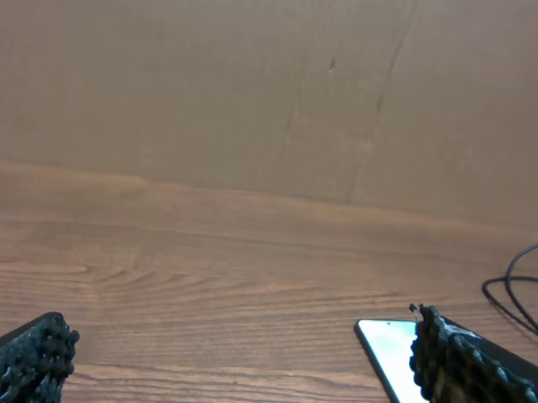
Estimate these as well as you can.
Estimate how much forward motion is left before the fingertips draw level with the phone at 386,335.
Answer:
About 202 mm.
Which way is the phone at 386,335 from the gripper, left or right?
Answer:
Right.
